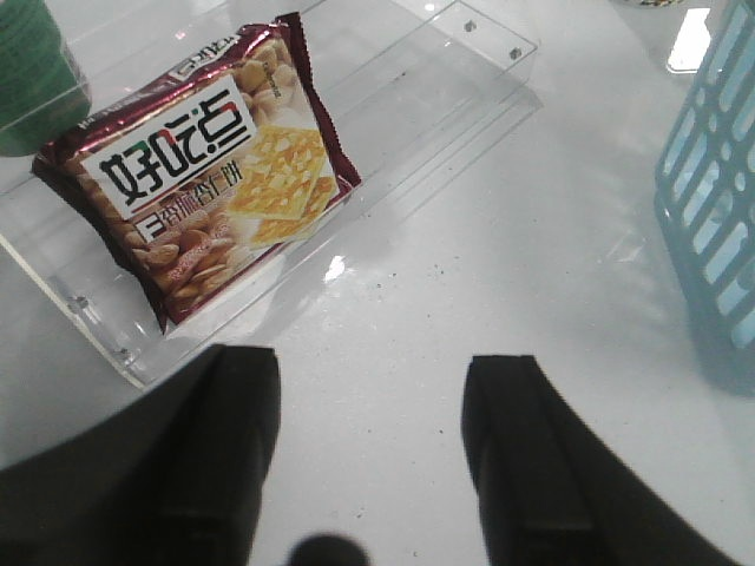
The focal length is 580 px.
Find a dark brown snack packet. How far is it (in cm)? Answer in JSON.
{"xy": [218, 165], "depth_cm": 29.4}
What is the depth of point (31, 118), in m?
0.261
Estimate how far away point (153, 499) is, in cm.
7.7
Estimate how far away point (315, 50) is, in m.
0.470
